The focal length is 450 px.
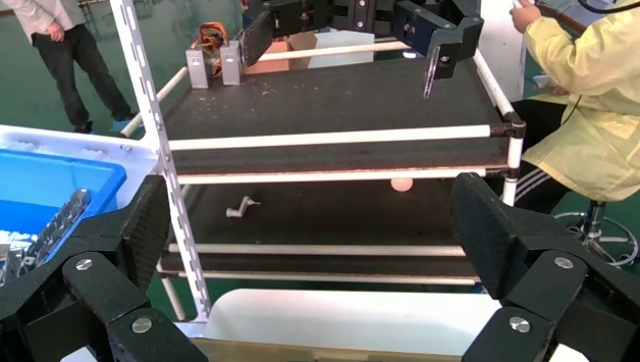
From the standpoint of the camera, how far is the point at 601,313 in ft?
0.338

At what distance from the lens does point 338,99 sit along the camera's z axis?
4.578ft

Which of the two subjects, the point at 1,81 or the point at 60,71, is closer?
the point at 60,71

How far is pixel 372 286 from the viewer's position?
54.08 inches

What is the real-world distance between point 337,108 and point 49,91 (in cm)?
359.6

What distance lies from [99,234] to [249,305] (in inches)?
27.66

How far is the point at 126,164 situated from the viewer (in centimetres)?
62.7

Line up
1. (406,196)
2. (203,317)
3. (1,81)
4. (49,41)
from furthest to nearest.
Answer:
(1,81) > (49,41) > (406,196) > (203,317)

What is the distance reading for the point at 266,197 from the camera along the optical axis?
1576mm

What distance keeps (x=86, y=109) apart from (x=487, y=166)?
307.0 centimetres

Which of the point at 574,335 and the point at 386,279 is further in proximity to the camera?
the point at 386,279

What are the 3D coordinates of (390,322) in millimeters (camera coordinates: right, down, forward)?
(113, 229, 737)

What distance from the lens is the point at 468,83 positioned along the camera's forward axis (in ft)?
4.479

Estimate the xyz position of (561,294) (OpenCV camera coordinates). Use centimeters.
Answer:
(5.1, 2.4, 9.8)

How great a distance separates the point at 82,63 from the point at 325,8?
3.343m

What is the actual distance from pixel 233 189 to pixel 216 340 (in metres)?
0.975

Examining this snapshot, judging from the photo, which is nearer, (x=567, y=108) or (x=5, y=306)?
(x=5, y=306)

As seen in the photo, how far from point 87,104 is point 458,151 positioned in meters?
3.384

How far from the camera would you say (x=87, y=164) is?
0.506 m

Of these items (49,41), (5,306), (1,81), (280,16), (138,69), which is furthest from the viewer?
(1,81)

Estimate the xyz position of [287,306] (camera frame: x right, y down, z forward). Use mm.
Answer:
(-57, 217, 774)

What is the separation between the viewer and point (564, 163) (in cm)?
143.1

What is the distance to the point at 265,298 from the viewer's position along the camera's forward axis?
0.793m
